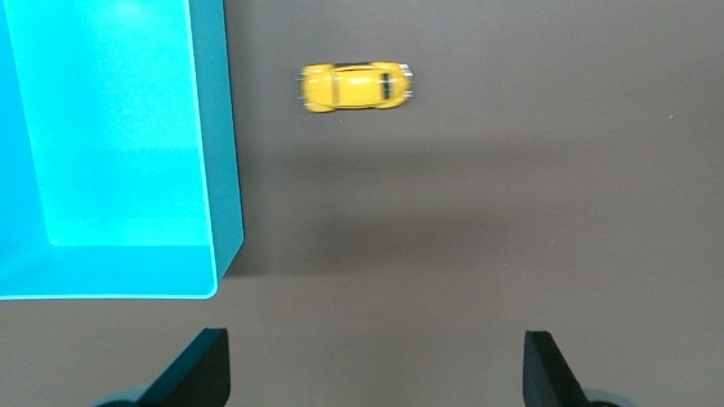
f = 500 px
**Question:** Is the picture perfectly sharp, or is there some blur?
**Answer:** Slightly blurry

**Question:** Please report the left/right offset of the car at x=354, y=86 from the gripper. I need it in centimetres. Round it.
**Answer:** 4 cm left

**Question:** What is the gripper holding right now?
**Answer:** Nothing, it's empty

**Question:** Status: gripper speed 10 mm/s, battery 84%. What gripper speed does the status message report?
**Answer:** 10 mm/s

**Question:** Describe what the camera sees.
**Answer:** A yellow toy car sits on a plain grey-brown surface, to the right of an open blue bin that is partly out of view. Two dark gripper fingers show at the bottom edge, and soft shadows fall across the surface.

